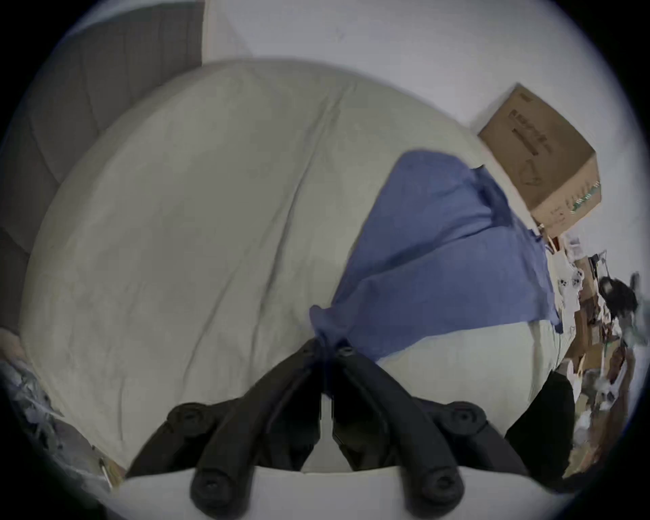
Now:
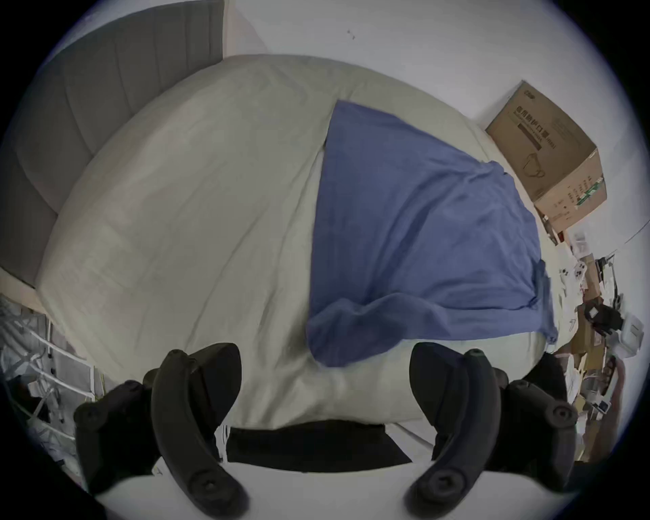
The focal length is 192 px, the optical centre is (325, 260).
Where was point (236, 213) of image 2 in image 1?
[187, 287]
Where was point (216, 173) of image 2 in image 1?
[165, 225]
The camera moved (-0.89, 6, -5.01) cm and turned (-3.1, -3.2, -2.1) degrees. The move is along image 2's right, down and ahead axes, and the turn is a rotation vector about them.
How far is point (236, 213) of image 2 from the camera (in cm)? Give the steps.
Same point in image 1: (187, 287)
Lens distortion: too large to triangulate
Estimated depth ≈ 18.3 cm
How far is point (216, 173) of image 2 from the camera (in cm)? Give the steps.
Same point in image 1: (165, 225)
Lens distortion: too large to triangulate
Estimated depth ≈ 19.7 cm
